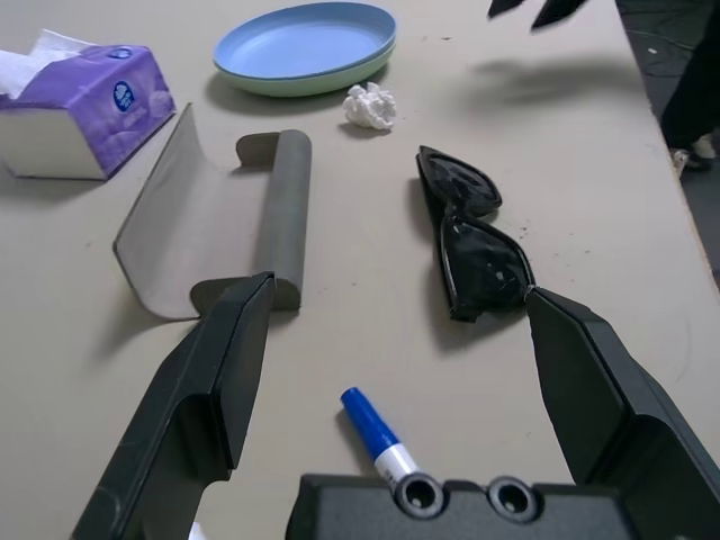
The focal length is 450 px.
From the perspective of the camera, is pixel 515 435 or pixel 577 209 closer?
pixel 515 435

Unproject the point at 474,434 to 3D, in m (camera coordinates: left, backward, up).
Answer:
(-0.050, -0.193, -0.071)

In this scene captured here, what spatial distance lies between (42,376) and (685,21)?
3254 mm

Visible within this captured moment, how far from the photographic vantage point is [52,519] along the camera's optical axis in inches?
7.16

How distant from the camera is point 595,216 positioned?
0.932 feet

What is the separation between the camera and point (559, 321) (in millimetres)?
103

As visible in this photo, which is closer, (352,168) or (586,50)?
(352,168)

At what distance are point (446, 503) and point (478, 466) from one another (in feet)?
0.468

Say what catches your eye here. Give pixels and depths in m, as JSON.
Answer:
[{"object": "green plate", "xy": [305, 82], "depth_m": 0.404}]

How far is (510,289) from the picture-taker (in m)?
0.233

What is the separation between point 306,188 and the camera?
28.9 centimetres

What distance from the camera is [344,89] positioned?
17.25 inches

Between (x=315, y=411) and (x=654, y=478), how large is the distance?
0.498 feet

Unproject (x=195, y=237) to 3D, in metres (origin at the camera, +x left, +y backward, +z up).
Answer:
(0.111, -0.299, 0.024)

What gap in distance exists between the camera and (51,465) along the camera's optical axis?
0.198 m

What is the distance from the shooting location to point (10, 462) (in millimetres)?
200

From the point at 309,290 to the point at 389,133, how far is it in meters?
0.181

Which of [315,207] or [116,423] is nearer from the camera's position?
[116,423]
